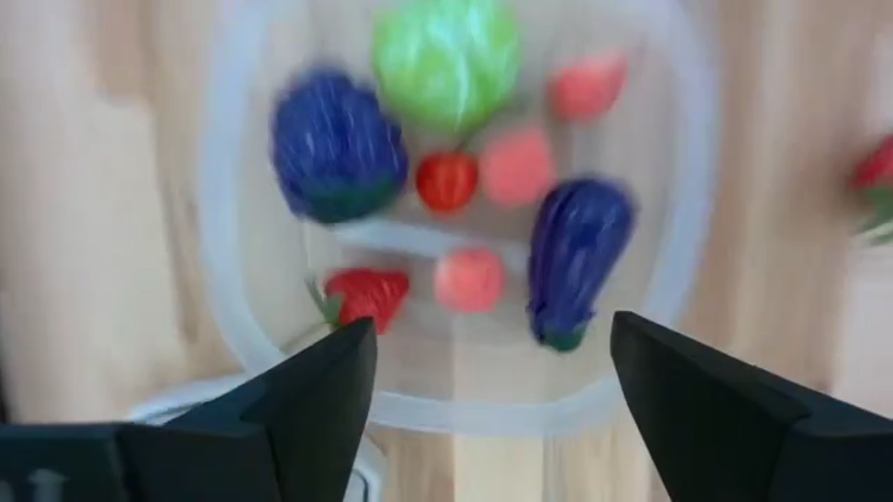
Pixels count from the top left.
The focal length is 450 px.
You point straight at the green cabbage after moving 12 millimeters left and 64 millimeters up.
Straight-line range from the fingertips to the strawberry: 79 millimeters.
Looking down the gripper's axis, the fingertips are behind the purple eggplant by 58 millimeters.
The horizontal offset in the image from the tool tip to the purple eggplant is 35 millimeters right.
